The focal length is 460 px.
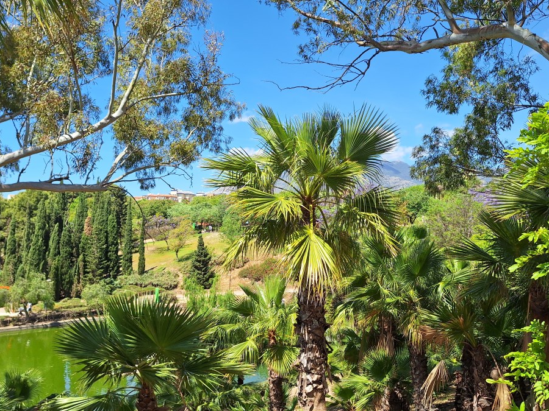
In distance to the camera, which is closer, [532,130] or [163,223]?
[532,130]

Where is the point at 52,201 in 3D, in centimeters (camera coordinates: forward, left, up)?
(3875, 1842, 35)

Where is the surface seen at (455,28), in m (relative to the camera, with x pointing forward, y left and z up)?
(6.05, -2.40, 2.35)

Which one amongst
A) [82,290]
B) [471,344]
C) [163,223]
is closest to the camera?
[471,344]

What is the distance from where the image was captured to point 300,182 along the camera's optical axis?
5.68 metres

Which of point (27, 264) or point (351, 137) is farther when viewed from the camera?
point (27, 264)

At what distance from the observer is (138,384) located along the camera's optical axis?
15.6 ft

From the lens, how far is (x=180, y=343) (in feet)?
14.5

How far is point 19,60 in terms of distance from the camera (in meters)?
9.74

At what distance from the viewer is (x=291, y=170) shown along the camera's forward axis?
223 inches

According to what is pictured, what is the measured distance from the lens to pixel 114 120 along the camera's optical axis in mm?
9786

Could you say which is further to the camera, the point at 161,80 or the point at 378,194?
the point at 161,80

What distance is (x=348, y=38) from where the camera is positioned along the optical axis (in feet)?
24.4

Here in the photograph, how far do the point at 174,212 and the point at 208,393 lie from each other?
50570 mm

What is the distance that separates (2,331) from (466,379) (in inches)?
1039

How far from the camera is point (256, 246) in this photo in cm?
579

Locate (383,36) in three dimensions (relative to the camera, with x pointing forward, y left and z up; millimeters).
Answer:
(7263, -1730, 2680)

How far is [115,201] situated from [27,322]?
1520 centimetres

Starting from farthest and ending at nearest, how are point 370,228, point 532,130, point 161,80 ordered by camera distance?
point 161,80, point 370,228, point 532,130

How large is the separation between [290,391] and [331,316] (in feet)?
10.4

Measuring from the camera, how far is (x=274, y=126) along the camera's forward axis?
5.94 meters

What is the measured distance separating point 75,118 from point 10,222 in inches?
1415

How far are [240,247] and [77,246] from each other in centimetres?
3461
